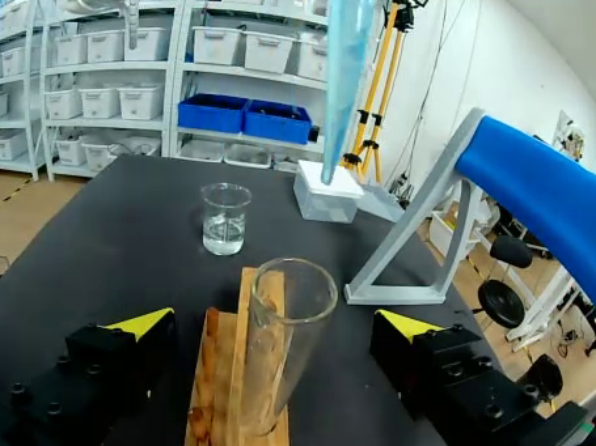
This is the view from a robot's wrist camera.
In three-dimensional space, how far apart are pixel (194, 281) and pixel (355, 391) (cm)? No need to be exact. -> 23
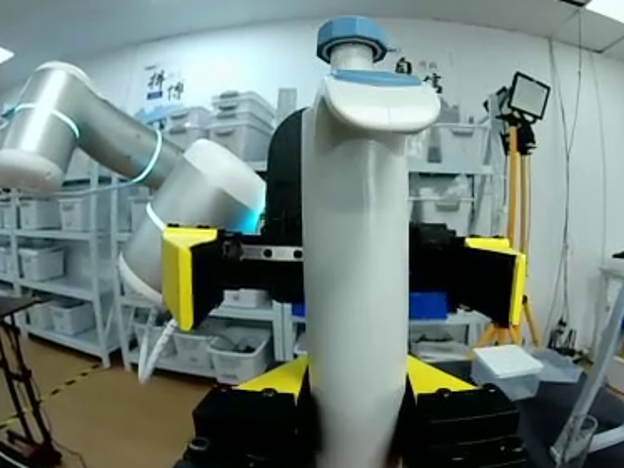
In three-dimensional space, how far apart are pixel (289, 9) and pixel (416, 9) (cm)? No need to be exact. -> 94
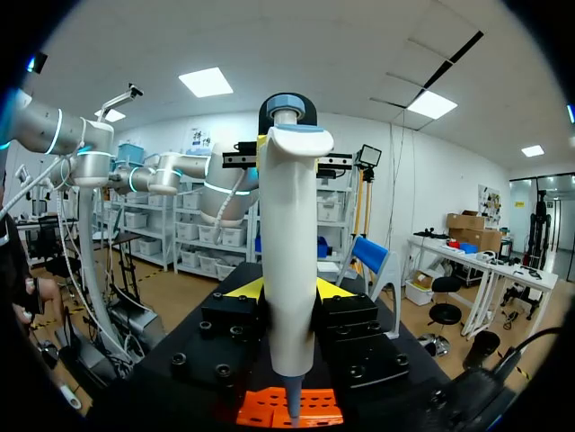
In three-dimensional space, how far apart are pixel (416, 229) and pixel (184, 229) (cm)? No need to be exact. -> 357
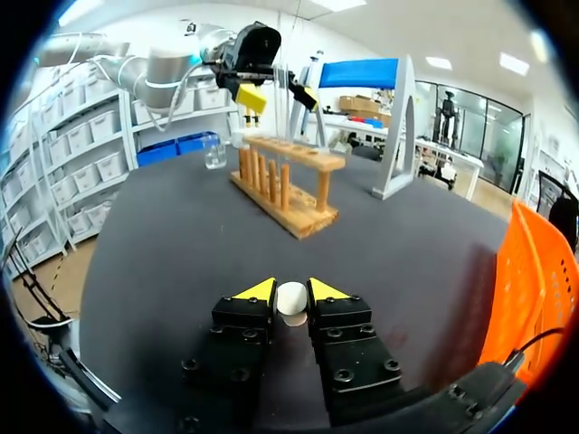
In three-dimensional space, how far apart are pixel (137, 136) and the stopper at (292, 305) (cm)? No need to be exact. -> 241
